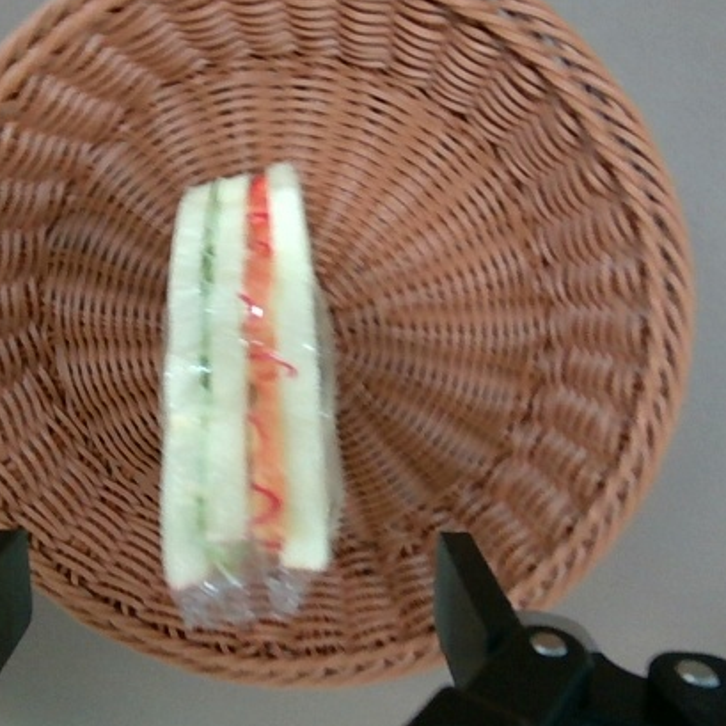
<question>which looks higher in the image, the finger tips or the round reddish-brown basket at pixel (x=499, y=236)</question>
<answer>the round reddish-brown basket at pixel (x=499, y=236)</answer>
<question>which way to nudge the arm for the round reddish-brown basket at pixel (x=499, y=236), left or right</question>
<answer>right</answer>
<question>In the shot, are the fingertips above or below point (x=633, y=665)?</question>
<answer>above</answer>
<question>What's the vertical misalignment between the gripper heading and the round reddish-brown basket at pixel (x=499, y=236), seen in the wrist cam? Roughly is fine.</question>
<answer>up by 7 centimeters</answer>
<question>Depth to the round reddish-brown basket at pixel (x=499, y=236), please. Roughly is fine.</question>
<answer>roughly 28 centimeters</answer>
